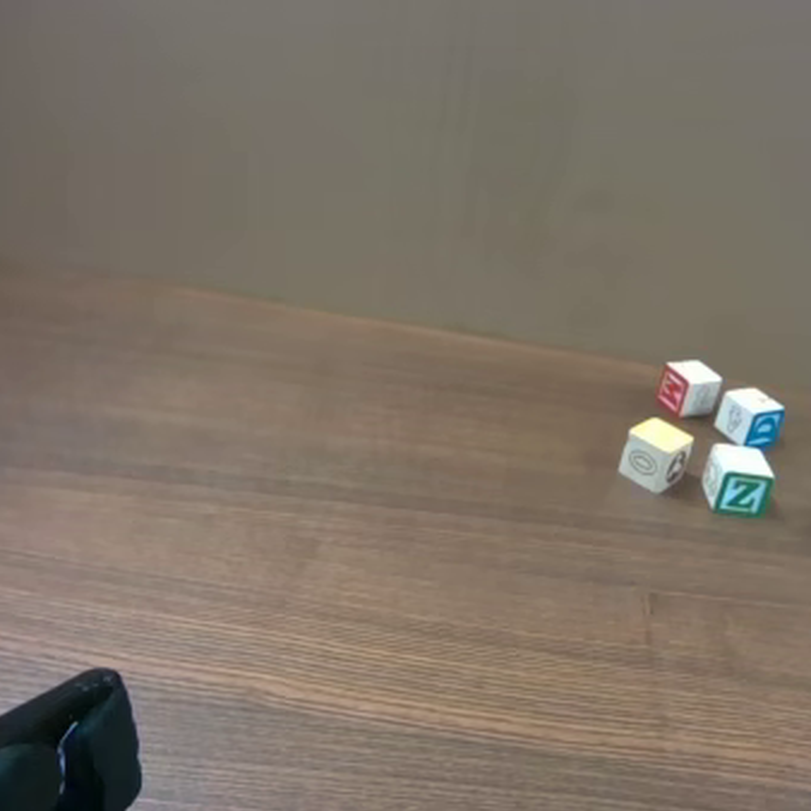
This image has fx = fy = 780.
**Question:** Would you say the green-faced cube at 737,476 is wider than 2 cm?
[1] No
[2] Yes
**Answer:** [2] Yes

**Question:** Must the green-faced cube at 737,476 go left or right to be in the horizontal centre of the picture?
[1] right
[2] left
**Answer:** [2] left

